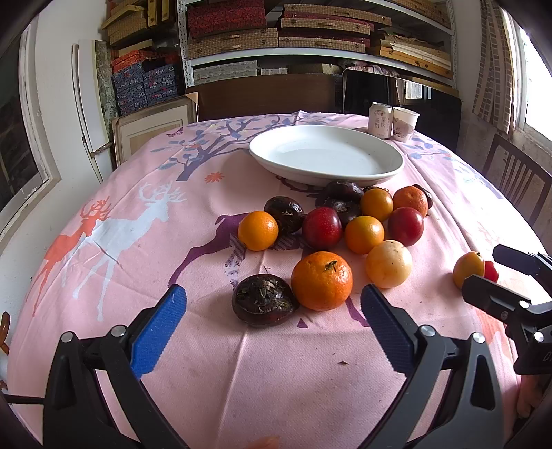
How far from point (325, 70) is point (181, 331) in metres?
1.416

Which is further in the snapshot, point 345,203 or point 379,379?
point 345,203

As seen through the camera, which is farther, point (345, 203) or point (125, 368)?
point (345, 203)

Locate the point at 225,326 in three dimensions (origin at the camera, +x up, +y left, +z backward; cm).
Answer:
(-7.5, 3.6, -14.6)

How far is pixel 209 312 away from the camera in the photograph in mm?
155

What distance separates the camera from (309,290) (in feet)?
0.455

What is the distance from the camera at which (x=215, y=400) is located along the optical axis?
0.101 metres

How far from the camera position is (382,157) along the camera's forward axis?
333 mm

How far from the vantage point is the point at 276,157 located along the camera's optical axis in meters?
0.352

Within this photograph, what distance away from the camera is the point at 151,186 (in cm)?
31.5

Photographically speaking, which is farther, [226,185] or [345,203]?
[226,185]

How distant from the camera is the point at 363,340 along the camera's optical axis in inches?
5.01

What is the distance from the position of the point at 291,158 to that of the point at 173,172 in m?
0.214

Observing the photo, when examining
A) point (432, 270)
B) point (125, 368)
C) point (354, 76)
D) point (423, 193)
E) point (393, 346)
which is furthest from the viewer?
point (354, 76)

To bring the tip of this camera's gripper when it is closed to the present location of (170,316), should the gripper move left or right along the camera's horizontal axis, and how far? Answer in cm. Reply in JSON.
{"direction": "left", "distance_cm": 5.0}

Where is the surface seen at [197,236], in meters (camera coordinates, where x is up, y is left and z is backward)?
(-0.011, 0.083, -0.224)

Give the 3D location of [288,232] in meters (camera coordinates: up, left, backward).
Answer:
(-0.006, -0.016, -0.212)

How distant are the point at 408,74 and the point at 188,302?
1.699m

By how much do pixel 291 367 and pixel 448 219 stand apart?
0.881 ft

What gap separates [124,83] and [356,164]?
5.307 ft

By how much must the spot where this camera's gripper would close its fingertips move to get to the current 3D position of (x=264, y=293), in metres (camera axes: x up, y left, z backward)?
(-0.009, 0.006, -0.007)

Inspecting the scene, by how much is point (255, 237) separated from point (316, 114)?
0.600 m

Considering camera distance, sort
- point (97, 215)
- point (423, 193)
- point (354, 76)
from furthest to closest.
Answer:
point (354, 76) > point (97, 215) > point (423, 193)

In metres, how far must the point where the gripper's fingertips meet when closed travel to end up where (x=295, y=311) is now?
0.041

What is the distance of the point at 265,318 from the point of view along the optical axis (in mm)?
134

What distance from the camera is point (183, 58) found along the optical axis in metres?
0.887

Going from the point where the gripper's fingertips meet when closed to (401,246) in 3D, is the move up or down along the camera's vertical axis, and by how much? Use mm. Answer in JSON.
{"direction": "up", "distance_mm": 19}
